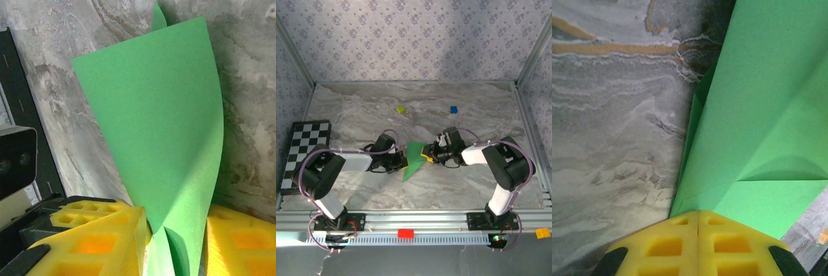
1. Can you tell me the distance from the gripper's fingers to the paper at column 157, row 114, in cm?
4 cm.
